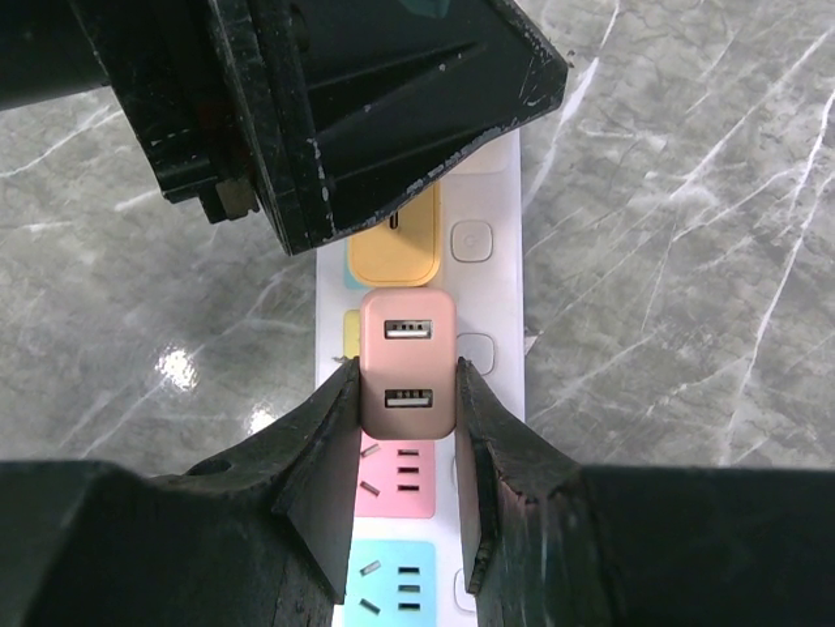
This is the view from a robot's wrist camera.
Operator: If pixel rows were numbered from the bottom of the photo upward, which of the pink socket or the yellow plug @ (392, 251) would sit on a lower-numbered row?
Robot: the pink socket
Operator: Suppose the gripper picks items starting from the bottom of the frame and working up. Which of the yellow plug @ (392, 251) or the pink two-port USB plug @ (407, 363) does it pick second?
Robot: the yellow plug
